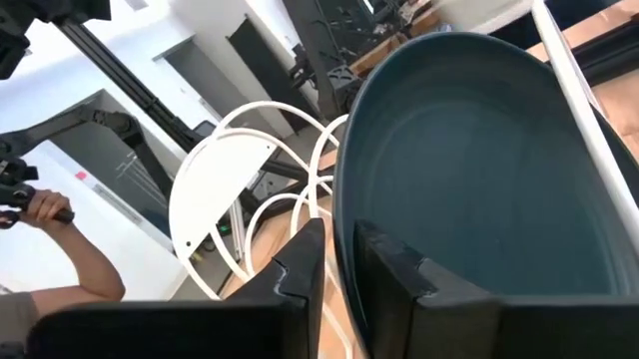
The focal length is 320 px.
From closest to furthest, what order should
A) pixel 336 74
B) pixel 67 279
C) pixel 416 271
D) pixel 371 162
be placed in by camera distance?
1. pixel 416 271
2. pixel 371 162
3. pixel 336 74
4. pixel 67 279

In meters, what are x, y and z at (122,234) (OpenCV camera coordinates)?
(-1.984, 0.587, 3.258)

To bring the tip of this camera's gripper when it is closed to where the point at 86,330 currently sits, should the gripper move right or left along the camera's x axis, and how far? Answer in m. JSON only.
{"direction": "left", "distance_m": 0.035}

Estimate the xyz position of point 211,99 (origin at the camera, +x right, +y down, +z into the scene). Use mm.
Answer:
(-1471, -1077, 4454)

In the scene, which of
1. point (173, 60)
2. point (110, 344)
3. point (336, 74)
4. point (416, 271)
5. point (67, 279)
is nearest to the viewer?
point (110, 344)

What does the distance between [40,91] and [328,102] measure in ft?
12.463

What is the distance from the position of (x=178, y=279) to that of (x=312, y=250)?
3.828 m

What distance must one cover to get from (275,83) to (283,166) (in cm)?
414.4

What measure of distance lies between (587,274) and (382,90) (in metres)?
0.121

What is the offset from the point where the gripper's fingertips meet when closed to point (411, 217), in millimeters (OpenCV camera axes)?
(28, -2, 24)

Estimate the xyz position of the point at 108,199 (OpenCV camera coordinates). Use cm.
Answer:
(-215.1, 23.5, 329.4)

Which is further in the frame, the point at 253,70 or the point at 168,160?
the point at 253,70

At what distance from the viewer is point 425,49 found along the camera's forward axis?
14.0 centimetres

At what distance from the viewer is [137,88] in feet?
2.049

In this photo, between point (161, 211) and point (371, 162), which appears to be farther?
point (161, 211)

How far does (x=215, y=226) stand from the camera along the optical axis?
296 mm

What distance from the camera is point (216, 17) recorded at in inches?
170.40

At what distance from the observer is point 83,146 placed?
3338 millimetres

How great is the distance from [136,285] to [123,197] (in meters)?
0.923

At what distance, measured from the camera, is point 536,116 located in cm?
16.0

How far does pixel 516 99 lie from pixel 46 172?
3.962 meters

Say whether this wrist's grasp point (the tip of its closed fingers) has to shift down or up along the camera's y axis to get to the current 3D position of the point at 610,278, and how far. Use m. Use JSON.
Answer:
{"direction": "down", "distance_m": 0.026}

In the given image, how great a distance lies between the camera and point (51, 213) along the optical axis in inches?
28.80

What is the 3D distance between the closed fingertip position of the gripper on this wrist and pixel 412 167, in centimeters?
4.8

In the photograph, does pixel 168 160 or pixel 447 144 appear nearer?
pixel 447 144

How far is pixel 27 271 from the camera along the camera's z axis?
2.626 meters

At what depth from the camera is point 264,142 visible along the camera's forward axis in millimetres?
366
